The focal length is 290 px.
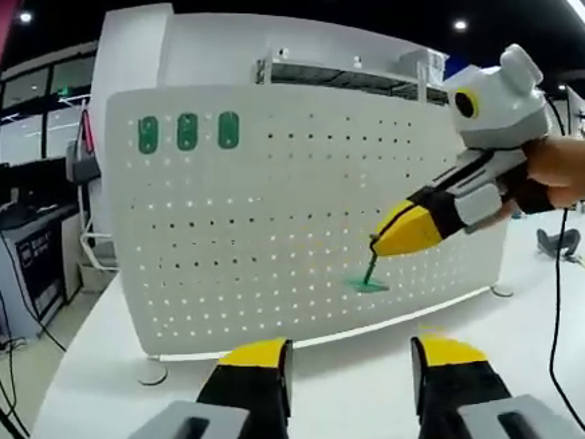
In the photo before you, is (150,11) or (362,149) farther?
(150,11)

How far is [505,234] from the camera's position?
492 millimetres

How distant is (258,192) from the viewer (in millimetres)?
351

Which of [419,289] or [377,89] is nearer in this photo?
[419,289]

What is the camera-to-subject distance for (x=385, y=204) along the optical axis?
0.397 m

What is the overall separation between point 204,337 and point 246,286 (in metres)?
0.105

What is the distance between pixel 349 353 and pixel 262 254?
19.7 cm

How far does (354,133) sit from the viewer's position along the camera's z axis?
14.29 inches

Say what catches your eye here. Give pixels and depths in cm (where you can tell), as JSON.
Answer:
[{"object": "small green hook assembly", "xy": [369, 279]}, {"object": "white perforated mounting plate", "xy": [273, 227], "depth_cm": 36.5}, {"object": "white table", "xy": [125, 402]}, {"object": "small ring", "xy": [152, 373]}, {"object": "cable", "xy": [557, 314]}]

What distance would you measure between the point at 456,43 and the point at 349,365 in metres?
4.170

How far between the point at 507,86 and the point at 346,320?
38.6cm

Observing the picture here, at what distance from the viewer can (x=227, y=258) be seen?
359 mm

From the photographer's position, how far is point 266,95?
32.6 centimetres

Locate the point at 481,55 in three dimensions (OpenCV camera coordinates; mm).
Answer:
(2665, -2442, 2969)

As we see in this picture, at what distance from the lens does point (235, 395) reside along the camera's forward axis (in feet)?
0.234

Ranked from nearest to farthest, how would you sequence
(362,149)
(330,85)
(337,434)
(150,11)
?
1. (337,434)
2. (362,149)
3. (150,11)
4. (330,85)

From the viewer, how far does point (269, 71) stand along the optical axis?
196.5 centimetres

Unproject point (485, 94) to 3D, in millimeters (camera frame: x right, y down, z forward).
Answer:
(137, -92, 156)
